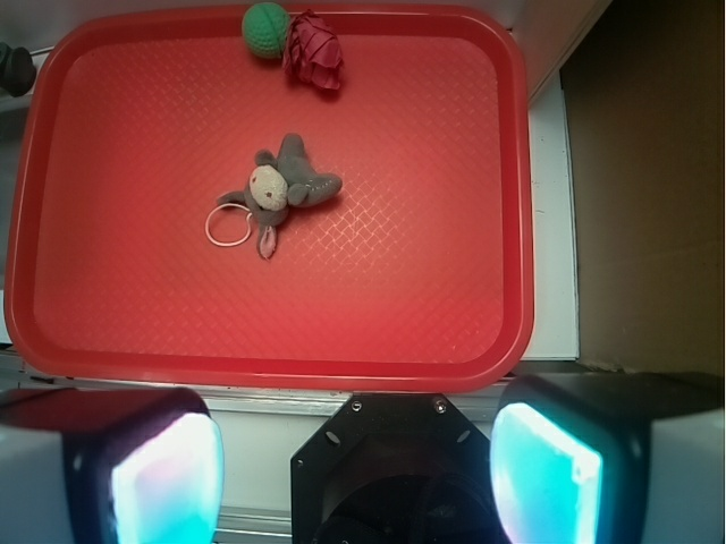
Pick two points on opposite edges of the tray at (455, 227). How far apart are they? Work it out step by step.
True span ≈ 25.7 cm
Opposite edges: (269, 386), (272, 65)
Span in pixels = √((272 − 269)² + (386 − 65)²) = 321 px
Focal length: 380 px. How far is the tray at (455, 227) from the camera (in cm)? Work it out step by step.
Distance = focal length × true span ÷ span in pixels = 380 × 25.7 ÷ 321 = 30.4 cm
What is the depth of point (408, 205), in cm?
29.1
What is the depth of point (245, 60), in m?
0.305
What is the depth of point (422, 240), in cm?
28.8
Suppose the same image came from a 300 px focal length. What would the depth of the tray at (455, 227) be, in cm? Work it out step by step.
Distance = focal length × true span ÷ span in pixels = 300 × 25.7 ÷ 321 = 24.0 cm
